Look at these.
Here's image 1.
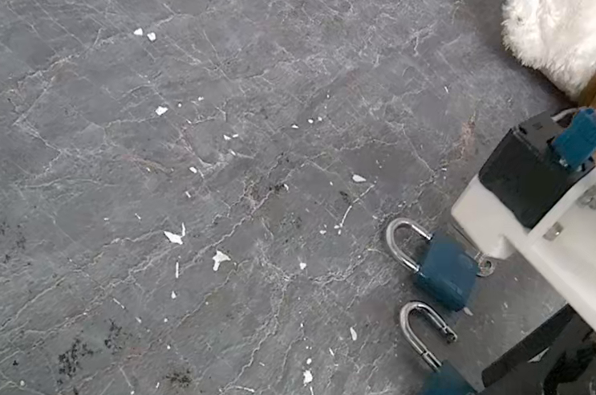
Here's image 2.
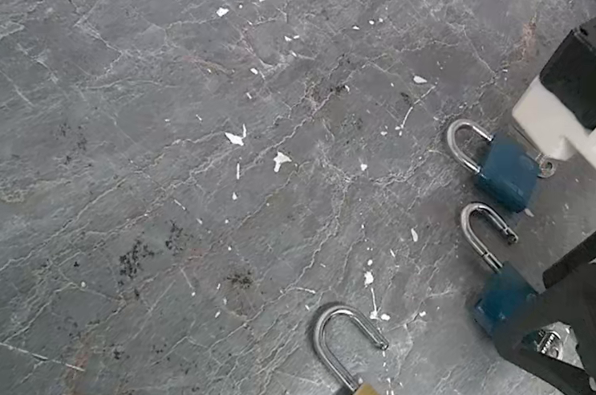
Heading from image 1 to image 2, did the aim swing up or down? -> down
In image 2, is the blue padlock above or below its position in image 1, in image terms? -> above
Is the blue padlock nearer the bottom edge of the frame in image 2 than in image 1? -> no
